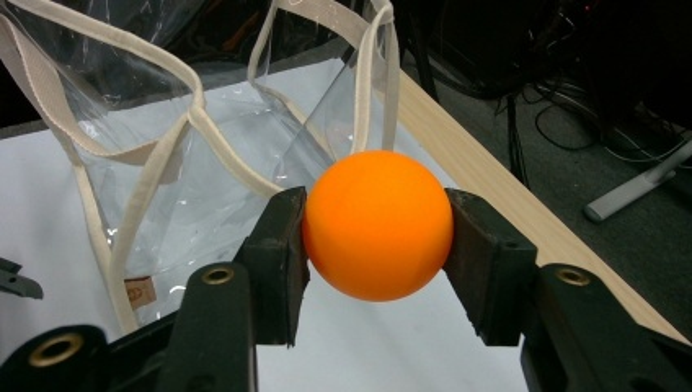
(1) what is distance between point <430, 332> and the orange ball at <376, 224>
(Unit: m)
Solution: Best guess: 0.262 m.
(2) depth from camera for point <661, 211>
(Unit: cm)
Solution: The camera is 128.4 cm from point <661, 211>.
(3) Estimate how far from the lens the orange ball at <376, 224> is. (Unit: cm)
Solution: Close to 8.0 cm.
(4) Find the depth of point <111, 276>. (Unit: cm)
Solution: 24.2 cm.
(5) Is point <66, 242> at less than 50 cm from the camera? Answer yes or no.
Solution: yes
